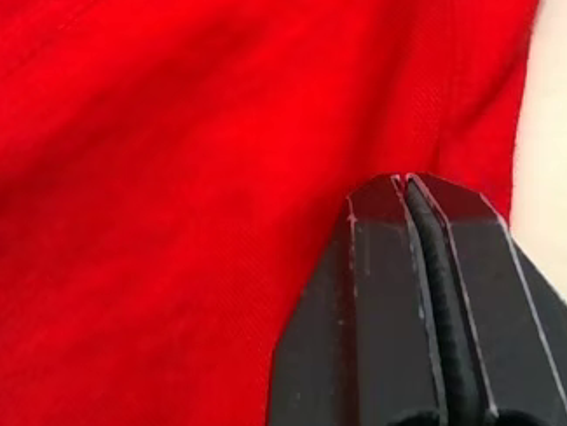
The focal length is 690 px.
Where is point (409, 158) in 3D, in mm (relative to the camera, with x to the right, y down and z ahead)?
(18, -8, 98)

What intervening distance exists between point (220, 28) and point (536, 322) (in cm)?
7.1

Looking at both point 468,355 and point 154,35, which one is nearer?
point 468,355

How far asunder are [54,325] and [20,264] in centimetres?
1.1

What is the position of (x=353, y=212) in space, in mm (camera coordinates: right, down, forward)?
(8, 0, 77)

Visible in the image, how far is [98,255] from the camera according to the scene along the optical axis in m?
0.102

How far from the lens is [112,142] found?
0.106 m

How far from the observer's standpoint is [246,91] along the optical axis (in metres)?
0.108

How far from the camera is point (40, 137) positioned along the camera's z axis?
0.343 feet

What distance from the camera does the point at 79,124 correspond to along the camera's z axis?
0.347 ft

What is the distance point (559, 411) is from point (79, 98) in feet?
0.266

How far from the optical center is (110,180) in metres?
0.104

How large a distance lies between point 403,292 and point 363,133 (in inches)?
1.55

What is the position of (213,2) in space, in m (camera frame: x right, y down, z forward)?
(-0.012, -0.035, 0.112)

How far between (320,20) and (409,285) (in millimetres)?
58

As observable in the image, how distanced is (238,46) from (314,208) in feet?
0.104

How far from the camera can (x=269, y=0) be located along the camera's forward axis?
11.3cm

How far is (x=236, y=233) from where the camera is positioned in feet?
0.329

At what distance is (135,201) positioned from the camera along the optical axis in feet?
0.340

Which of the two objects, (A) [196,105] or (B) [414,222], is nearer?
(B) [414,222]
